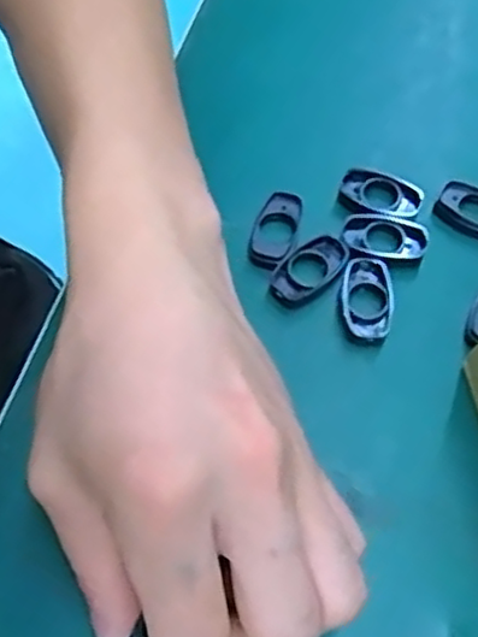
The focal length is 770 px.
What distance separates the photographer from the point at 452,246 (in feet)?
1.008

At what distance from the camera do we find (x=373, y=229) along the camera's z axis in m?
0.302

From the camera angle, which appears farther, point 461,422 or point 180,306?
point 461,422

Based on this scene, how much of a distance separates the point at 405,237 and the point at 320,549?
0.137 meters

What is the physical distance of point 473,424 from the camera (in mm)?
271

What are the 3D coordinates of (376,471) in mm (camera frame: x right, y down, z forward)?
(47, 52, 270)

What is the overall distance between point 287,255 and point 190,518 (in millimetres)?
133

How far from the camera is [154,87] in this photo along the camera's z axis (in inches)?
10.41

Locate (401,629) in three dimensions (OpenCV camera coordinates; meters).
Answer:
(0.050, 0.096, 0.243)

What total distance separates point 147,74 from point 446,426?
161 mm

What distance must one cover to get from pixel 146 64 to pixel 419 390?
0.151 metres

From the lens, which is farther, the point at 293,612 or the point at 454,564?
the point at 454,564

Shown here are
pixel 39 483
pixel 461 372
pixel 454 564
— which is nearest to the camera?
pixel 39 483

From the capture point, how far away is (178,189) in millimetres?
240

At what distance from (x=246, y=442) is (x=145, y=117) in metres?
0.118

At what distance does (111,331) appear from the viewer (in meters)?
0.209

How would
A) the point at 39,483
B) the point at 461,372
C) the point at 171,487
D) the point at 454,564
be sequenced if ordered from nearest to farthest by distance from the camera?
the point at 171,487, the point at 39,483, the point at 454,564, the point at 461,372

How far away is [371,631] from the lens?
24.4cm

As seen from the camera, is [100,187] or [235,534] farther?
[100,187]

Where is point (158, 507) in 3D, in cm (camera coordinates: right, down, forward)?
(-1.9, 4.4, 18.0)

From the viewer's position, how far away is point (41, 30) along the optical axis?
0.272 m

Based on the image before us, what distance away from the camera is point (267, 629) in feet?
0.637

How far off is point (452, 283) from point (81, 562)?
170mm
